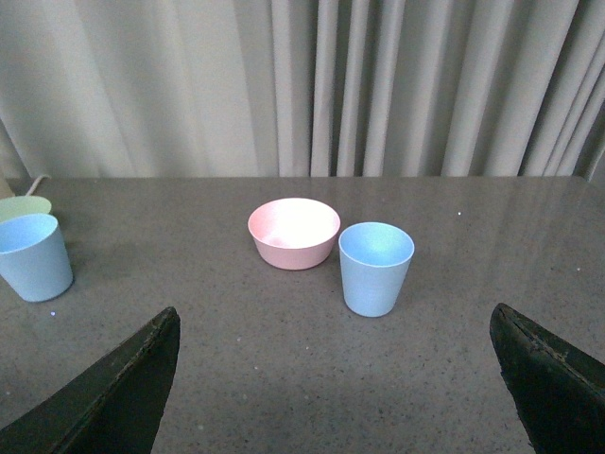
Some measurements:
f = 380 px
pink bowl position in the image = (294, 232)
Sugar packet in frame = Nope.
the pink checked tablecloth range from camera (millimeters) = No pink checked tablecloth in view.
